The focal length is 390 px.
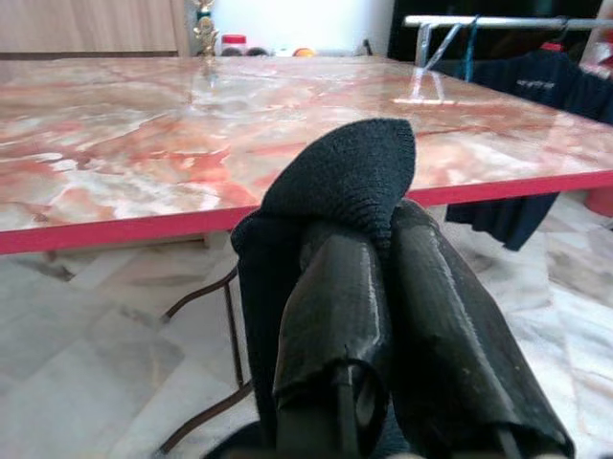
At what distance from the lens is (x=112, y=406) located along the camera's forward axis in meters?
0.889

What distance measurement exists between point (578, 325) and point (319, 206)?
4.586 feet

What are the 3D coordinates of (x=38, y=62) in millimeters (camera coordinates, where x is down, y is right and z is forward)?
(-455, -737, 1043)

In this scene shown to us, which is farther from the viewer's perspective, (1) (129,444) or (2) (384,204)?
(1) (129,444)

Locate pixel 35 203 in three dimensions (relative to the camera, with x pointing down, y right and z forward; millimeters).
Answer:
(-19, -206, 289)

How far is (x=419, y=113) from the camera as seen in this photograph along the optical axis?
1.821 feet

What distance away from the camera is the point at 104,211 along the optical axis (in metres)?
0.278

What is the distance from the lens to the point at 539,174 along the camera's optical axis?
1.205 feet

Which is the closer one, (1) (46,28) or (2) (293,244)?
(2) (293,244)

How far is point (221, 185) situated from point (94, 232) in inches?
4.01

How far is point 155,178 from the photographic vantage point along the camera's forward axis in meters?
0.332

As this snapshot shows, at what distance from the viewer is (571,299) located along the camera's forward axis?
126.9cm

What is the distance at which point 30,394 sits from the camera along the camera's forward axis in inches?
35.76

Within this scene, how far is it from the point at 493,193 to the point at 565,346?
1.005 m

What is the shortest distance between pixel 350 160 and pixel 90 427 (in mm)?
1011

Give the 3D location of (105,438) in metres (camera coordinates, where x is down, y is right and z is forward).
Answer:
(0.456, -0.436, 0.827)

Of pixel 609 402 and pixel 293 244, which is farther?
pixel 609 402

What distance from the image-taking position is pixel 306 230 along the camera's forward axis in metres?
0.087

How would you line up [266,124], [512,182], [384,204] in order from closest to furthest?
1. [384,204]
2. [512,182]
3. [266,124]

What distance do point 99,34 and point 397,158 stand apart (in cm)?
123.3

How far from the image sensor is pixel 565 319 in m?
1.186

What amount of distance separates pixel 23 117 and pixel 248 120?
294 mm

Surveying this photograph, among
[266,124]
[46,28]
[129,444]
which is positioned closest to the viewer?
[266,124]
